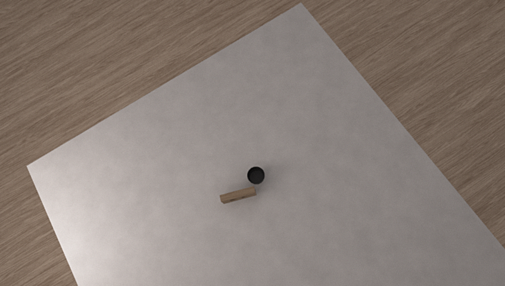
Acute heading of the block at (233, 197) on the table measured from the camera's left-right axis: 14°
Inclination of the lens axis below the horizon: 73°
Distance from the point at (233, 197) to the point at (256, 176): 11 cm
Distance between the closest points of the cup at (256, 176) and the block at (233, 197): 1 cm
